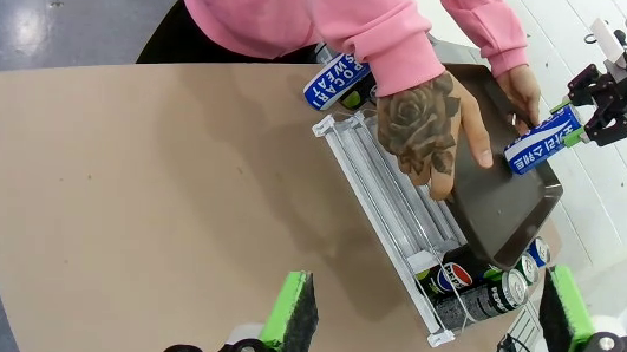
is the can over 0.03 m wide
Reply YES or NO. YES.
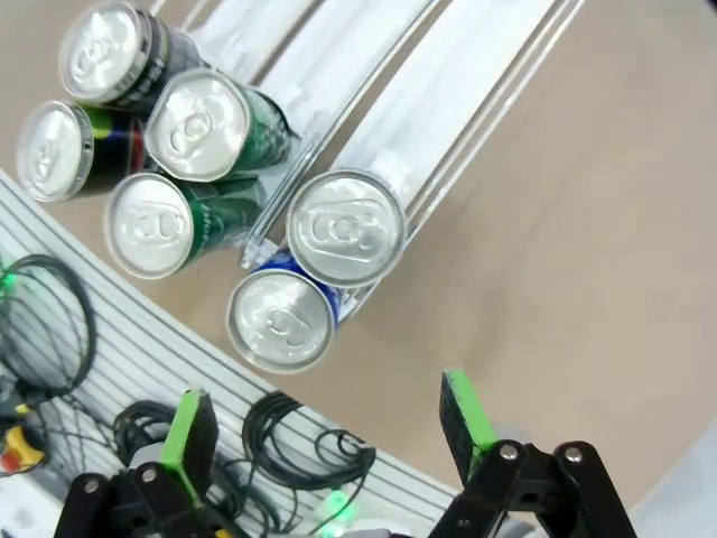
is one of the blue cans over 0.02 m wide
Reply YES or NO. YES.
